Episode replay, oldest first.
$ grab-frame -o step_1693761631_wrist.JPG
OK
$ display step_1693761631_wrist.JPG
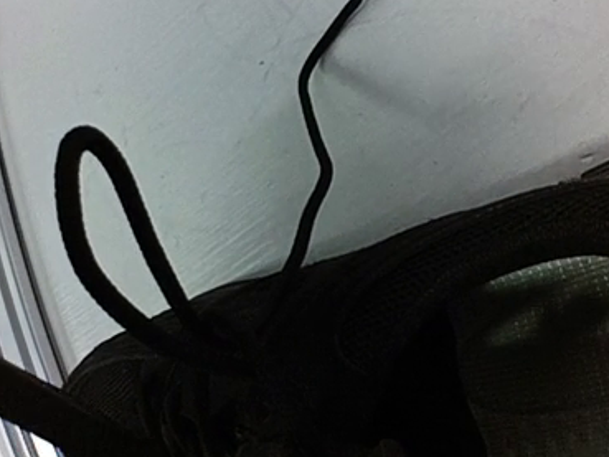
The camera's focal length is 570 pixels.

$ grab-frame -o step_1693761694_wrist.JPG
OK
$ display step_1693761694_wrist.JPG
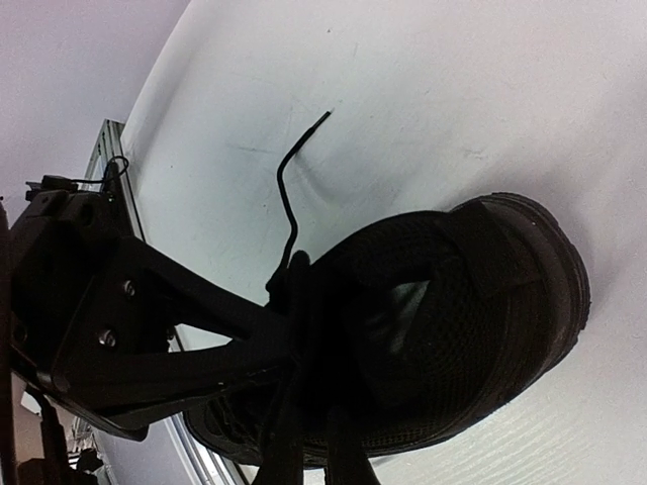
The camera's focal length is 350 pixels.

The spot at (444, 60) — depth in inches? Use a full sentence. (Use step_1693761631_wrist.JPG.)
The camera's distance to the spot at (444, 60) comes out to 8.0 inches.
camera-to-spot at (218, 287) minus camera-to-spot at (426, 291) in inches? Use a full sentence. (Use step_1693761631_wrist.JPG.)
Taking the spot at (426, 291) as the reference, the spot at (218, 287) is farther away by 5.1 inches.
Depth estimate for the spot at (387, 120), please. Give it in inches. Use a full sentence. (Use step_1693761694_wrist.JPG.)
The spot at (387, 120) lies at roughly 8.1 inches from the camera.
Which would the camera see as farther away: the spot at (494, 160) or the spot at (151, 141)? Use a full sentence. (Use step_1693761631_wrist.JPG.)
Of the pair the spot at (494, 160) and the spot at (151, 141), the one farther out is the spot at (151, 141).
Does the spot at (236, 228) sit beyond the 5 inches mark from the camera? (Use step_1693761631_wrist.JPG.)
yep
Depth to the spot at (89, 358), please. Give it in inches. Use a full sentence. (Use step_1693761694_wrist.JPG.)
Looking through the camera, the spot at (89, 358) is about 3.5 inches away.
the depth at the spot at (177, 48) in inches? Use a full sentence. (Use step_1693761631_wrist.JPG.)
In camera coordinates, the spot at (177, 48) has a depth of 10.4 inches.
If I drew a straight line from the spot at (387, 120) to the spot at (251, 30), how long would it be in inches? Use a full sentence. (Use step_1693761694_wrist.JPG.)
The direct distance between the spot at (387, 120) and the spot at (251, 30) works out to 8.2 inches.
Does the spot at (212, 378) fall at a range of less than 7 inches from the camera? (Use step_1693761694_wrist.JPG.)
yep
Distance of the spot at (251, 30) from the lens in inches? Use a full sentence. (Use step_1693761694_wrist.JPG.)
The image puts the spot at (251, 30) at a depth of 12.2 inches.
